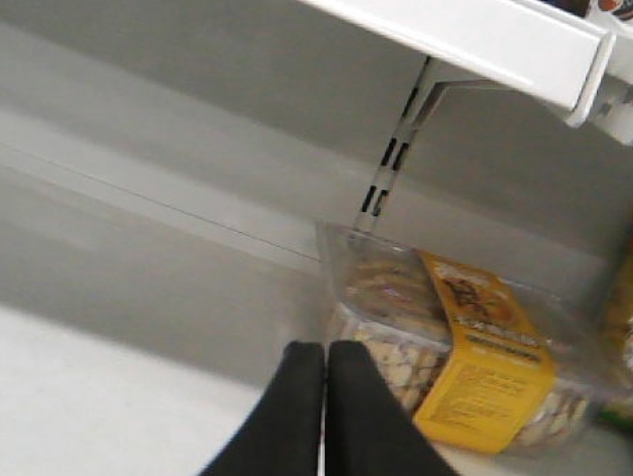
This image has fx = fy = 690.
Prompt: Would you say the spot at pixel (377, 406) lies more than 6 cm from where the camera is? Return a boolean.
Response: True

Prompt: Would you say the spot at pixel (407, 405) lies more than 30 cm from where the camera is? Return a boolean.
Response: True

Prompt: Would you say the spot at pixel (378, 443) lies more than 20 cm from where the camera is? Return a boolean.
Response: False

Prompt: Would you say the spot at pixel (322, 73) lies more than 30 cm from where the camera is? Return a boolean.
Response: True

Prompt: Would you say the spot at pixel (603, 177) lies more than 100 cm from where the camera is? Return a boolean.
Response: False

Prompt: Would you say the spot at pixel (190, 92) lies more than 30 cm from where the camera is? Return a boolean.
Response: True

